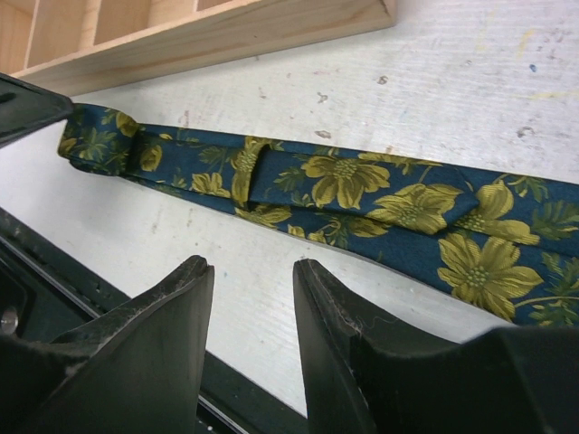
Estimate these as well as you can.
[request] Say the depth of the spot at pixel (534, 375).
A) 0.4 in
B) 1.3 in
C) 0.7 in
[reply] B
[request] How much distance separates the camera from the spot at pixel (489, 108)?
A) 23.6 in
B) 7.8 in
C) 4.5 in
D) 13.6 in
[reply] B
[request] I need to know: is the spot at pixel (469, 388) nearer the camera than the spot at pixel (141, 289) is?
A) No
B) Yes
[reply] B
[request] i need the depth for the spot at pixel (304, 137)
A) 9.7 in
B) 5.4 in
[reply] A
